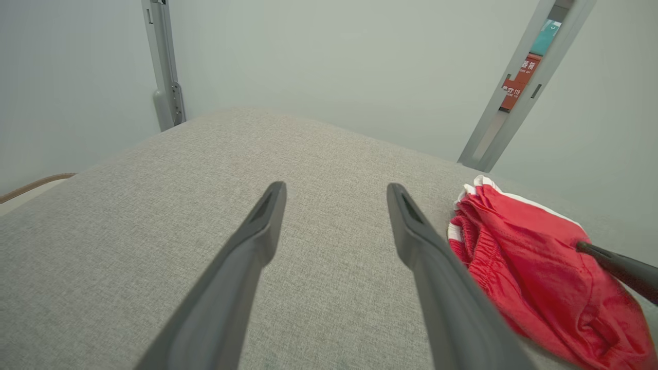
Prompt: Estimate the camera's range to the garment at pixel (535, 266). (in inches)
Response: around 7.8in

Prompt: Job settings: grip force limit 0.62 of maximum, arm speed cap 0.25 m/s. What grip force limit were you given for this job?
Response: The grip force limit is 0.62 of maximum.

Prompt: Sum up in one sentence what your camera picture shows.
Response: The picture shows an open pair of grey gripper fingers over a grey fabric surface, with a bunched-up red and white cloth item off to the right.

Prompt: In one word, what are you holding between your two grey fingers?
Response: Nothing

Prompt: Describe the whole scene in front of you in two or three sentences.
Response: A wide surface covered in grey, woven-looking fabric fills most of the view, with pale panels and metal posts behind it. On the right lies a crumpled piece of red fabric with white edging, with a dark, rod-like object reaching it from the side. Two grey gripper fingers extend into the view from the bottom.

